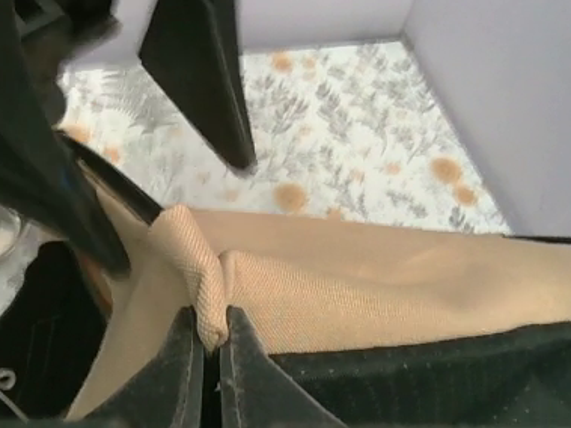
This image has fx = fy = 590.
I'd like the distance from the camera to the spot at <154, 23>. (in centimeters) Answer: Somewhere near 25.0cm.
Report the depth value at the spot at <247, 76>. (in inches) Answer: Estimated at 30.9in.
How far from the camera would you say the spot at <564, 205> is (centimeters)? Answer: Approximately 65.8cm.
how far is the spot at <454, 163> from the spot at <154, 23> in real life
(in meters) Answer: That's roughly 0.569m.
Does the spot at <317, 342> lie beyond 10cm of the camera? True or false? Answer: true
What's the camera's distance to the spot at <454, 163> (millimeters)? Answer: The depth is 756mm.
